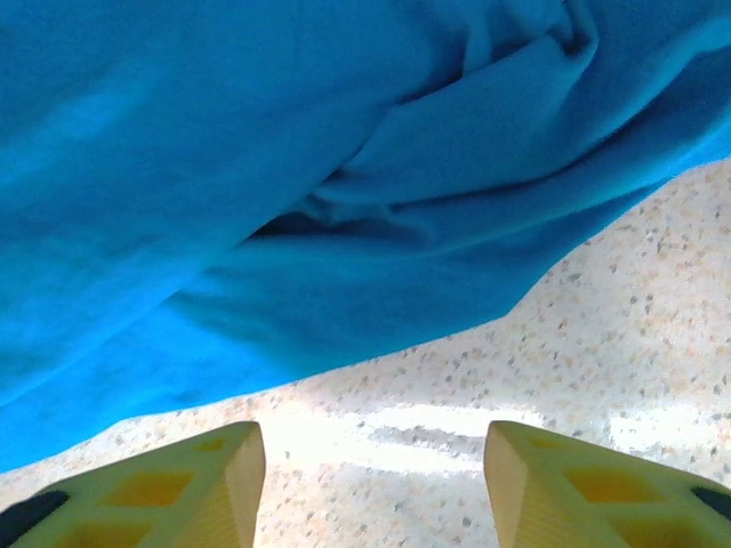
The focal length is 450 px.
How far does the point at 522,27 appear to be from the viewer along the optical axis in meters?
0.123

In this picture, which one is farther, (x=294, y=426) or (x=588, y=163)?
(x=294, y=426)

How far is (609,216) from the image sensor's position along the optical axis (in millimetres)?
140

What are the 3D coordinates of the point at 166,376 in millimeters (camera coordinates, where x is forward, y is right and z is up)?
(201, -91, -44)

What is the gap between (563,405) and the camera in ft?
0.537

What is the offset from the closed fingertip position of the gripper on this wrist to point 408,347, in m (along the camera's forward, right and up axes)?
(0.079, 0.014, 0.008)

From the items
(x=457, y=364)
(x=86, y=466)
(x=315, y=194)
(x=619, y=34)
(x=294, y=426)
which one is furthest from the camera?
(x=86, y=466)

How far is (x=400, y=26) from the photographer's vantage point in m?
0.132

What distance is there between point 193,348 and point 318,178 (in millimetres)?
93

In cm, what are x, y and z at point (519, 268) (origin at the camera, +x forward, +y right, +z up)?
(15.5, 5.3, 0.3)

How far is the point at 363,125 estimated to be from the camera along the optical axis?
141 mm

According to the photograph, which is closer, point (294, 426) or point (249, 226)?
point (249, 226)

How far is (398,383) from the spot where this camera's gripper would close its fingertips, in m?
0.090

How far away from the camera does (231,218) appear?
0.520ft

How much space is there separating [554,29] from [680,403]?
0.422ft

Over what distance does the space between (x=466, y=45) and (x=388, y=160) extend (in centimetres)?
3.9

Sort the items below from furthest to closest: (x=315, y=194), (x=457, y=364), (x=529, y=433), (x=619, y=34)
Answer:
(x=457, y=364)
(x=315, y=194)
(x=619, y=34)
(x=529, y=433)

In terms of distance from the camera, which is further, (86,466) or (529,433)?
(86,466)

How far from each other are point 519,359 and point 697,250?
0.223 ft

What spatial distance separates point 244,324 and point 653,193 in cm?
15.4

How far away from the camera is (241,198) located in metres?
0.157

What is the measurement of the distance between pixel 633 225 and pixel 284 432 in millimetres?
163

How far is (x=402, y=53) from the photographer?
0.134 meters

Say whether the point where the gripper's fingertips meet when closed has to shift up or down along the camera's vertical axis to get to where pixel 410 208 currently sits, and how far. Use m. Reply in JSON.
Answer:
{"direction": "up", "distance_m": 0.057}

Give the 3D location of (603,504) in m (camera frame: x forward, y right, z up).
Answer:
(0.060, 0.032, -0.031)

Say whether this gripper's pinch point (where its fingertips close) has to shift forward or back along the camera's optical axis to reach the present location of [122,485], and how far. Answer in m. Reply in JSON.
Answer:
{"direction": "back", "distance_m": 0.025}

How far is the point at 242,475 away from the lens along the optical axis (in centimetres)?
8.0
